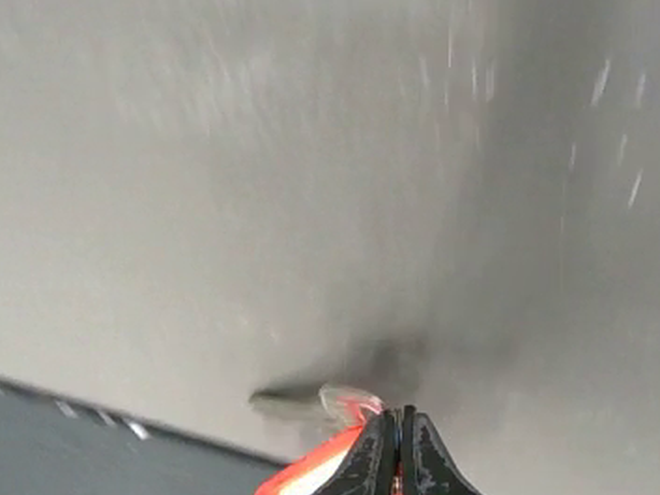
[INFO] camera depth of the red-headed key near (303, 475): 16.0 cm
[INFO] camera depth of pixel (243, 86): 14.4 cm
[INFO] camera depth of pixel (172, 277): 17.4 cm
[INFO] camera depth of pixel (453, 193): 13.9 cm
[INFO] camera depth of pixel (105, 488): 22.3 cm
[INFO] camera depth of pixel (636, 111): 11.9 cm
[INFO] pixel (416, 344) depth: 16.0 cm
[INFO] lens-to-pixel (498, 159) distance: 13.2 cm
